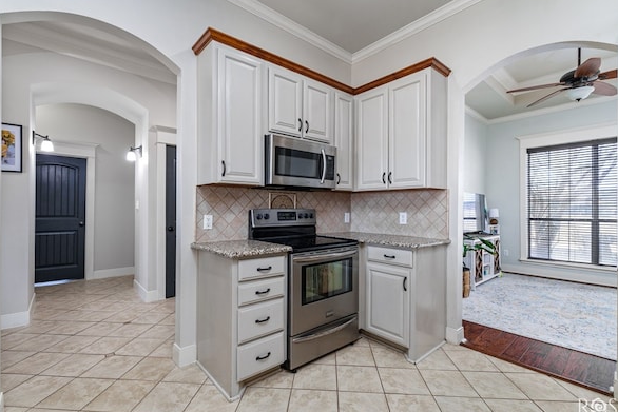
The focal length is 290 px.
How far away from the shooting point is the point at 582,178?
4.77m

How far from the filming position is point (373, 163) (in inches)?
112

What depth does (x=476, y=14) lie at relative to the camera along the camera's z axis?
8.16ft

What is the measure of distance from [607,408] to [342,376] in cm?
156

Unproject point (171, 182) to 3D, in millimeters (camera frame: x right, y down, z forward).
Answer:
(-1844, -309, 3921)

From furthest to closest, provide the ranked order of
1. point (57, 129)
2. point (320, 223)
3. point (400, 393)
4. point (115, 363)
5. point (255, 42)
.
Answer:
point (57, 129) > point (320, 223) > point (255, 42) > point (115, 363) > point (400, 393)

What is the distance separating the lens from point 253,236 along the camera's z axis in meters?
2.56

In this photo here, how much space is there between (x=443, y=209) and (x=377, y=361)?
4.64 ft

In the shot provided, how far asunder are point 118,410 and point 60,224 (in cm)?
411

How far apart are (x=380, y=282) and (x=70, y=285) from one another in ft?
15.3

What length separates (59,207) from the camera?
4.59 m

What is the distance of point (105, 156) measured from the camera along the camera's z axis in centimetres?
498

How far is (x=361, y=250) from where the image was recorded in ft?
8.58

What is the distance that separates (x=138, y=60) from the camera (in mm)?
3295

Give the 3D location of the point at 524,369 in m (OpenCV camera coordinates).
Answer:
(1.57, 1.19, 2.12)

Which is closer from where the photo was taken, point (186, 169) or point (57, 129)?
point (186, 169)

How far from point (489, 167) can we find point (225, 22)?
5.45 m

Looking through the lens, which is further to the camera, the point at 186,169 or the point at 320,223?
the point at 320,223

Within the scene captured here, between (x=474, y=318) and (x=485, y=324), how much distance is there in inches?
6.2

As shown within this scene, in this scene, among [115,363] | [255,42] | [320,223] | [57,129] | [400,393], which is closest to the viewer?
[400,393]

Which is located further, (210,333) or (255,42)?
(255,42)

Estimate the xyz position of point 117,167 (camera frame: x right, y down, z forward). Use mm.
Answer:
(-3335, -677, 5102)

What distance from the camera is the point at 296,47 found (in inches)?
118
